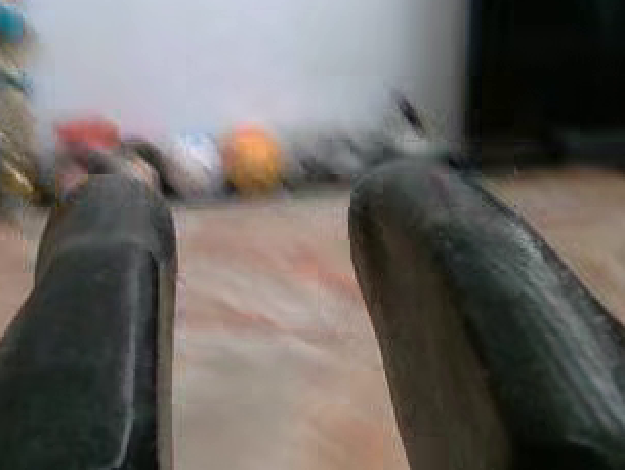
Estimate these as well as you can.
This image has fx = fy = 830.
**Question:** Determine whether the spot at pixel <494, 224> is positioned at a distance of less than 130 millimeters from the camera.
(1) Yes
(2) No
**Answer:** 1

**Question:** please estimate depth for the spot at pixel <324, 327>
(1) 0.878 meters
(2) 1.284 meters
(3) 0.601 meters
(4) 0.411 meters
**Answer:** 3

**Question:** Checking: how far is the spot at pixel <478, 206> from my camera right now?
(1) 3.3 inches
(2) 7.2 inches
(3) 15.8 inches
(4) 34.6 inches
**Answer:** 1

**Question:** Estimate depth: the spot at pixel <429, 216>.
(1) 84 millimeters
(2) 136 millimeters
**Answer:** 1

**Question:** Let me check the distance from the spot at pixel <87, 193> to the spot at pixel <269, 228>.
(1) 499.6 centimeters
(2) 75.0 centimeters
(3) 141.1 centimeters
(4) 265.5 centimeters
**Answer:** 2

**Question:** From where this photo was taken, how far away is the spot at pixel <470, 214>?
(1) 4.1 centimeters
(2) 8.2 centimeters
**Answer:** 2

